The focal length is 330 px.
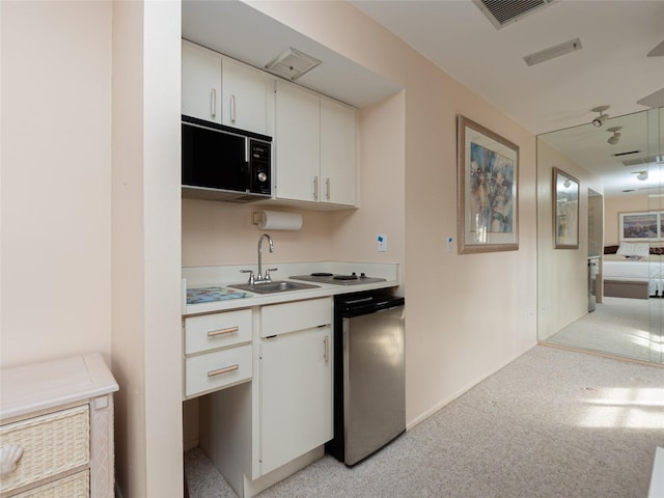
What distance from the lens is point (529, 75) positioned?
2705 millimetres

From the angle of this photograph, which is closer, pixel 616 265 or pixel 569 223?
pixel 569 223

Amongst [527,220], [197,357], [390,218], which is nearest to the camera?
[197,357]

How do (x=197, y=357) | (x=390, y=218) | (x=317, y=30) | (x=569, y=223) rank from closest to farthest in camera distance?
(x=197, y=357), (x=317, y=30), (x=390, y=218), (x=569, y=223)

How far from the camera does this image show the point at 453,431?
224 cm

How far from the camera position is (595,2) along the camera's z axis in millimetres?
1920

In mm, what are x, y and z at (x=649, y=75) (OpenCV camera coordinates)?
(2611, -1427, 2719)

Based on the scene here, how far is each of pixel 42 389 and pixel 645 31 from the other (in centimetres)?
374

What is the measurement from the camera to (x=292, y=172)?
211 cm

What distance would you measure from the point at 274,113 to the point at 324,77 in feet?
1.29

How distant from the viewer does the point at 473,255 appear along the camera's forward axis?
2.98 metres

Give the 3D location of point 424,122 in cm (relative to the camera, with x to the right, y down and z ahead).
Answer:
(69, -93, 245)

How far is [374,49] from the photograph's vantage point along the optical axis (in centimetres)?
204

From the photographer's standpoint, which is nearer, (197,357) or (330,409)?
(197,357)

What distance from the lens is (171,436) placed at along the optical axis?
1244mm

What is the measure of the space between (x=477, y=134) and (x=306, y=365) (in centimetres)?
252

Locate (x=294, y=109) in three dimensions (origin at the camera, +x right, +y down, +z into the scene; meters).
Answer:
(-0.24, -0.90, 2.13)

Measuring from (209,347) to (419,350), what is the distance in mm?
1539

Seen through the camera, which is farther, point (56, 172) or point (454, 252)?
point (454, 252)

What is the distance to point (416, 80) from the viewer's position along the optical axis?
7.78 ft

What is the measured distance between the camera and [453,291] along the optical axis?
273 centimetres

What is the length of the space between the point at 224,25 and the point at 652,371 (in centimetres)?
469

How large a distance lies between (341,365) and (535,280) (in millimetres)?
3271
